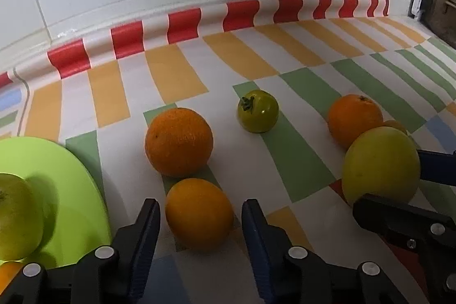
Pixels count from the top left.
Q1. If you convert top-origin pixel y to y-up coordinates using y' = height - y, which has the smaller y', the green apple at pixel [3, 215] or the orange at pixel [179, 137]?
(A) the green apple (B) the orange
A1. A

Q2. Sliding the orange at pixel [179, 137] away from the green apple? Push it left or right, as the camera sees it?
(A) left (B) right
A2. B

Q3. If you slide a card upward over the picture from the bottom, which of the green apple or the orange at pixel [179, 137] disappears later?
(A) the green apple (B) the orange
A3. B

Q4. To centre the green apple in a zoomed-in view, which direction should the image itself be dragged, left or right?
(A) right (B) left
A4. A

Q5. To blur out the part of the lime-green plate at pixel [76, 226] for privacy, which half of the image can stay sharp, left or right?
(A) right (B) left
A5. A

